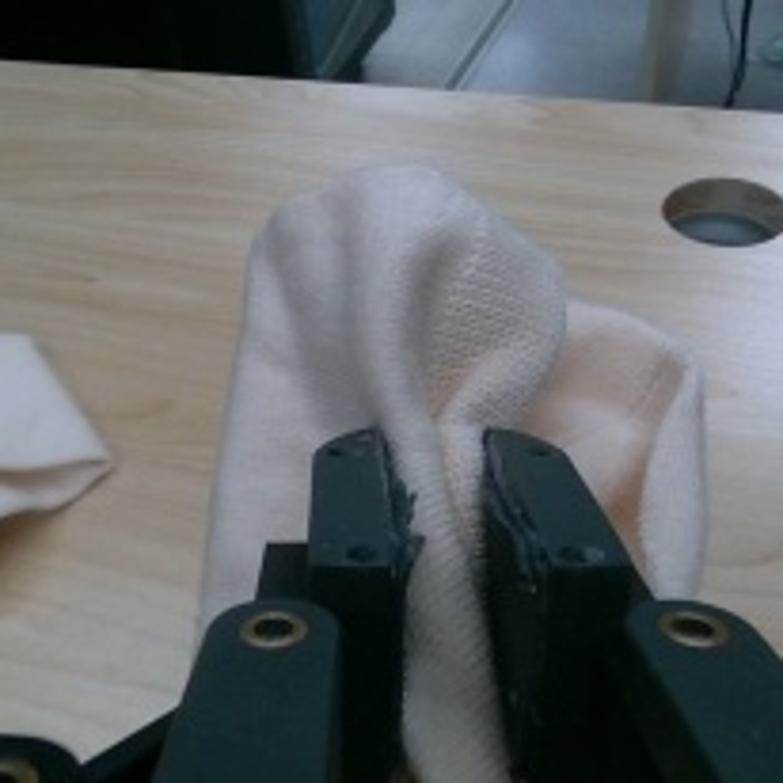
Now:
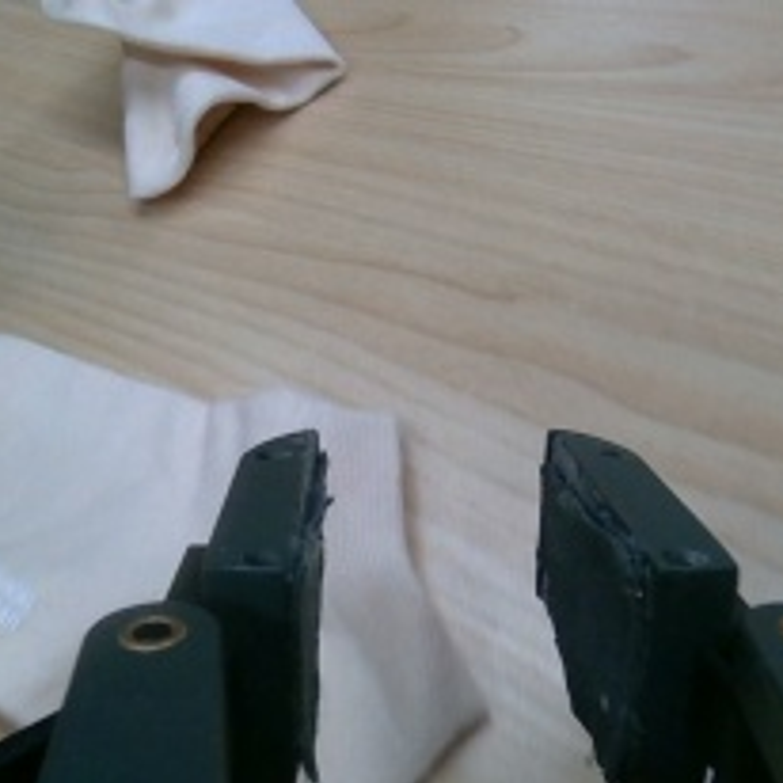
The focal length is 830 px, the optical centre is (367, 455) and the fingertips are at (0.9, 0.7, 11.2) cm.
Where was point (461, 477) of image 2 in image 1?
out of view
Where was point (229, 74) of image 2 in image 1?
[3, 482]
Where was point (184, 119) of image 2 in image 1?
out of view
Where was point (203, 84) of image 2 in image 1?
out of view
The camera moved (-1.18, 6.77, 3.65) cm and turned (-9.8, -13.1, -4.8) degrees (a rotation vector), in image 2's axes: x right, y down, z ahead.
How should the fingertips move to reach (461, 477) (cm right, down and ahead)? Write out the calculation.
Same point in image 1: out of view, so can't triangulate
Estimated depth ≈ 16.7 cm
Right of the camera = (x − centre x) × depth / focal length = (461 − 367) × 16.7 / 830 = 1.9 cm
Down from the camera = (y − centre y) × depth / focal length = (477 − 455) × 16.7 / 830 = 0.4 cm
Offset = (right, down, depth) − fingertips = (1.9, 0.4, 16.7) − (0.9, 0.7, 11.2) = (1.0, -0.3, 5.5) cm
If I closed now, would that point be between the fingertips? no
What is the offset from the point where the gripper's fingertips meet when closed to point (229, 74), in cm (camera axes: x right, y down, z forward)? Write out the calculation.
Same point in image 1: (3, 482)
Lens distortion: small
With the camera's turn undone = (3, 482) rotated by (9.8, 13.1, 4.8) degrees = (214, 321)
Shift in y = 321 − 74 = 247 px
Pixels from centre = 321 − 455 = -134 px
Depth = (focal length × move down − pixels from centre × move ahead) / shift = (830 × 6.77 − (-134) × 3.65) / 247 = (5619.1 − (-489.1)) / 247 = 6108.2 / 247 = 24.7 cm
Right of the camera = (x − centre x) × depth / focal length = (229 − 367) × 24.7 / 830 = -4.1 cm
Down from the camera = (y − centre y) × depth / focal length = (74 − 455) × 24.7 / 830 = -11.3 cm
Offset = (right, down, depth) − fingertips = (-4.1, -11.3, 24.7) − (0.9, 0.7, 11.2) = (-5.0, -12.0, 13.5) cm
If I closed now, would that point be between the fingertips? no
